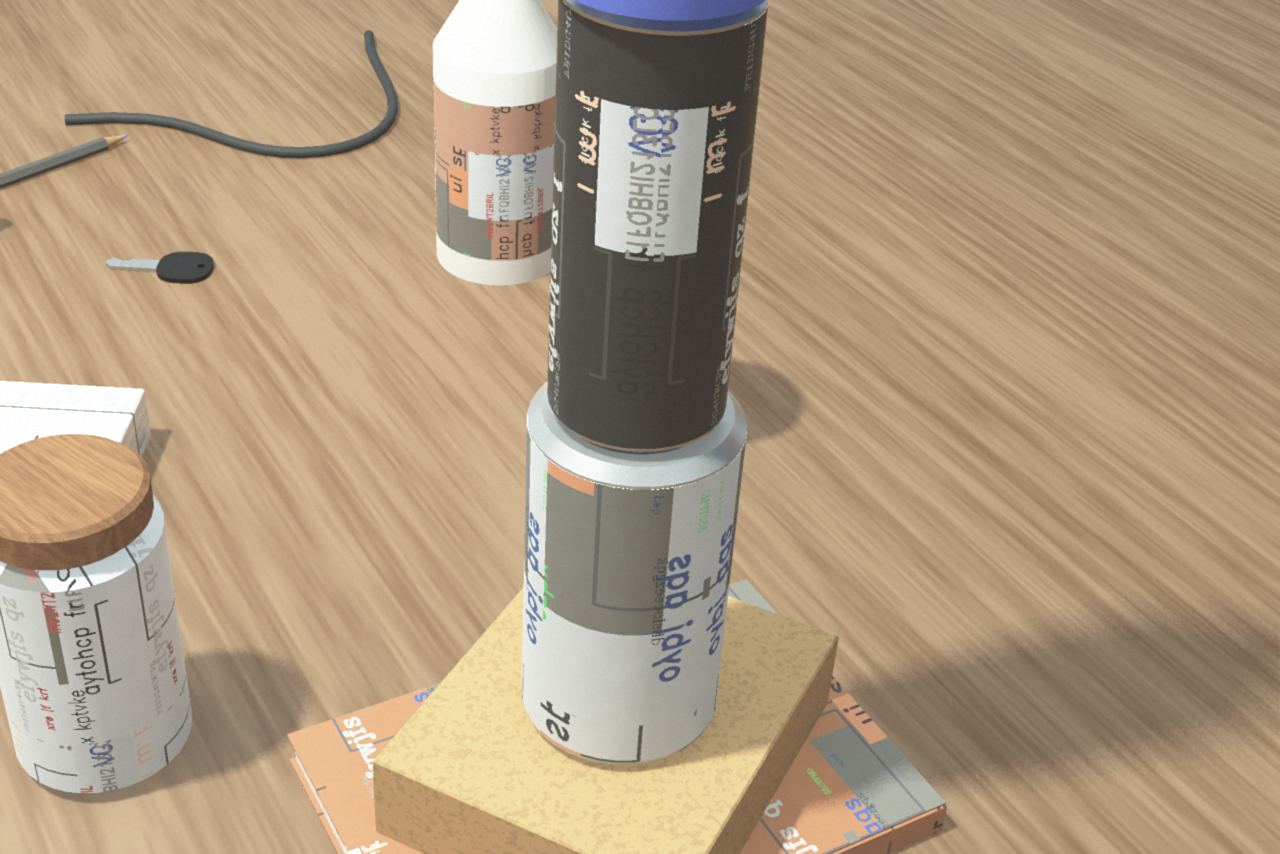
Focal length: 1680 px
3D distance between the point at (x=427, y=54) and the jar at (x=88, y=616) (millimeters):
653
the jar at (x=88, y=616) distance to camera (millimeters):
538
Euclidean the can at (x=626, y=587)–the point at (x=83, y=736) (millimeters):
203
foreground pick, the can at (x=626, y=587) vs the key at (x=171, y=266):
can
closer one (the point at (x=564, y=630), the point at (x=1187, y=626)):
point at (x=564, y=630)
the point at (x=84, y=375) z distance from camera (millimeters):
795
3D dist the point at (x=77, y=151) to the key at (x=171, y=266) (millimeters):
140
